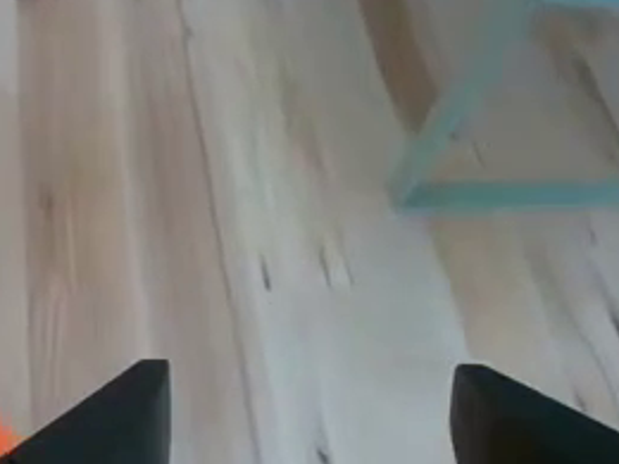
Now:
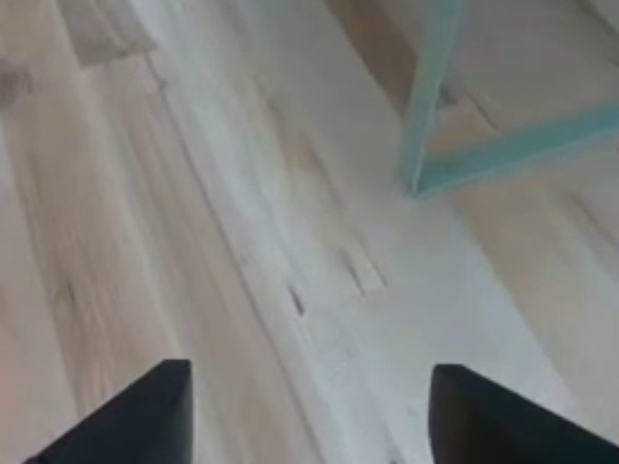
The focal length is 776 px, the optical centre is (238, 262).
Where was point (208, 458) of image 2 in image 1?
hidden
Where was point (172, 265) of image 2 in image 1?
[155, 207]
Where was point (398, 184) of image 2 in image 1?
[386, 195]
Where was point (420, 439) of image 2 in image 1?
[349, 435]
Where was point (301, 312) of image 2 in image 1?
[267, 287]
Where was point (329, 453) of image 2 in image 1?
[263, 426]
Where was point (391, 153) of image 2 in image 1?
[386, 164]
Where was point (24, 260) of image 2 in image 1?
[10, 159]
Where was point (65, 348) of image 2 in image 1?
[31, 257]
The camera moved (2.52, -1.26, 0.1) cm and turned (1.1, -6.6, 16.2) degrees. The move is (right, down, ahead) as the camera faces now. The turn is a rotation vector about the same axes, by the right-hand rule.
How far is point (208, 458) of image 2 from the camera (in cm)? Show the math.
Same point in image 1: hidden, so can't triangulate
Estimated depth: about 27.6 cm
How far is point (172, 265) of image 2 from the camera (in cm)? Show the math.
Same point in image 1: (155, 207)
Lens distortion: small
Without the rotation = (155, 207) rotated by (-1.1, 6.6, -16.2) degrees = (234, 235)
Parallax in x = 234 - 172 = 62 px
Pixels from centre = 234 - 238 = -4 px
Depth = (focal length * move right - pixels from centre * move ahead) / parallax = (776 * 2.52 - (-4) * 0.1) / 62 = (1955.52 - (-0.4)) / 62 = 1955.92 / 62 = 31.5 cm
